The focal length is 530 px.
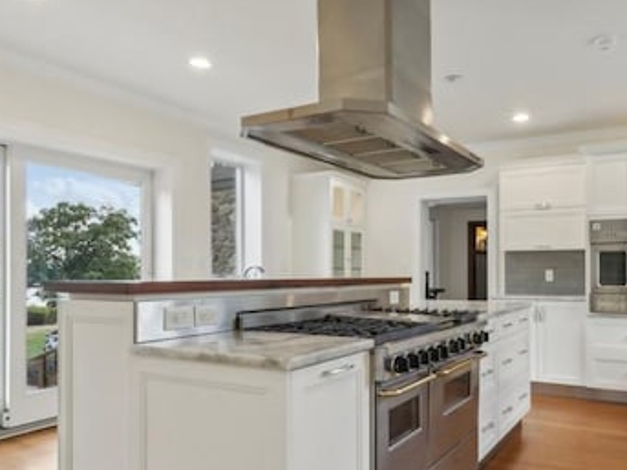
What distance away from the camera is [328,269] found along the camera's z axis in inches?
221

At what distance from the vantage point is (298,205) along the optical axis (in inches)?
233

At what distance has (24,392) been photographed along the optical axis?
3888 mm

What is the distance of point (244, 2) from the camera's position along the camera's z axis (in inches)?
117

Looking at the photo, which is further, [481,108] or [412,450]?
[481,108]

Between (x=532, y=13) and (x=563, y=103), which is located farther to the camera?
(x=563, y=103)

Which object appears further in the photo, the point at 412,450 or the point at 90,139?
the point at 90,139

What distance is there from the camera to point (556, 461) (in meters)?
3.05

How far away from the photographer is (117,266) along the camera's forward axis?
4.55m

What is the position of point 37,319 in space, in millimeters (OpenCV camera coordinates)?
(-1992, 622, 4001)

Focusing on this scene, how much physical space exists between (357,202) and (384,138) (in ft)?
12.2

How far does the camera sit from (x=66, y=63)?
3.89 m

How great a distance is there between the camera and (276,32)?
3333 mm

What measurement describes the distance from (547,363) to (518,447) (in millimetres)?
1669

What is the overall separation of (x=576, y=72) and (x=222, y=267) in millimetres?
3715

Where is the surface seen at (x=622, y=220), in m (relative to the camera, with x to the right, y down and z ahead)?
(2.72, -0.13, 4.48)

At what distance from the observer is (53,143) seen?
3977mm

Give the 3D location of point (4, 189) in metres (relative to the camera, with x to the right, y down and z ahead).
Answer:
(-2.13, -0.31, 3.88)

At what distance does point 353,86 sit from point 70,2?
1.74 m

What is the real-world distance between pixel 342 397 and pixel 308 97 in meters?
3.33

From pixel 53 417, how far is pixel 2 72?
2.48 metres

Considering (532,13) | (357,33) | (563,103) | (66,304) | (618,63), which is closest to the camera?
(66,304)

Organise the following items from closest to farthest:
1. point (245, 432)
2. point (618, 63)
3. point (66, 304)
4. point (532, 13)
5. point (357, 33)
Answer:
point (245, 432)
point (66, 304)
point (357, 33)
point (532, 13)
point (618, 63)
